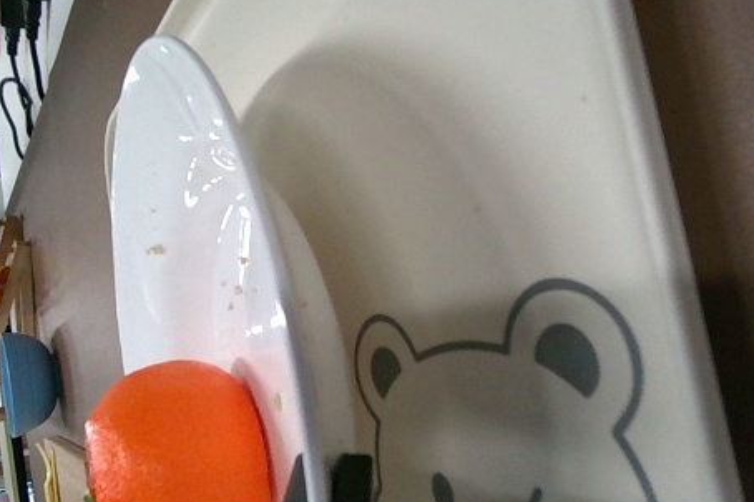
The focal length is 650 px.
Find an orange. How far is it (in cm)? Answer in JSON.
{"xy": [178, 449], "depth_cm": 19.7}
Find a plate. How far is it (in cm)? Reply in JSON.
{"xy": [206, 290], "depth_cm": 25.8}
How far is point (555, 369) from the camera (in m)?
0.142
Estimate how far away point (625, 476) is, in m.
0.129
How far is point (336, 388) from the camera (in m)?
0.158
